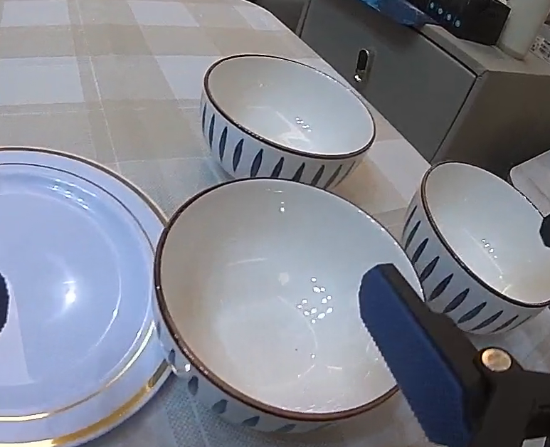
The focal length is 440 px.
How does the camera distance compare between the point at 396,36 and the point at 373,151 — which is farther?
the point at 396,36

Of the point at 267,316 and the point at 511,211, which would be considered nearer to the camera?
the point at 267,316

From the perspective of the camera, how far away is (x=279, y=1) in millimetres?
963

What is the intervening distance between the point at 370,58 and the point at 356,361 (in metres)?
0.623

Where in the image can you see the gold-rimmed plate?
(9, 297)

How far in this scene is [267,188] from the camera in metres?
0.206

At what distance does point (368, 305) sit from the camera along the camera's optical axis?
4.61 inches

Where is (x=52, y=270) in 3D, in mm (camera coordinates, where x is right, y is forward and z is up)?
(-111, 201, -28)

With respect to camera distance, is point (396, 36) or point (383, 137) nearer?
point (383, 137)

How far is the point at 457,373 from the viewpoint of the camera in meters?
0.077

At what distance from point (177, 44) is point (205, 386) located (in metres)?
0.368

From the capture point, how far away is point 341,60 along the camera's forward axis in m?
0.768

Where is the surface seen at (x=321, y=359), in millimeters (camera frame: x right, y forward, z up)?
(25, 210, -67)

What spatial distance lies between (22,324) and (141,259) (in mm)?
71

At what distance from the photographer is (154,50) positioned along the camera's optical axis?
38.9cm

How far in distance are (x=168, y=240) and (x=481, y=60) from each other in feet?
1.863

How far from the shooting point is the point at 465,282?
208 millimetres

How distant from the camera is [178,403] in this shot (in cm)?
18.3
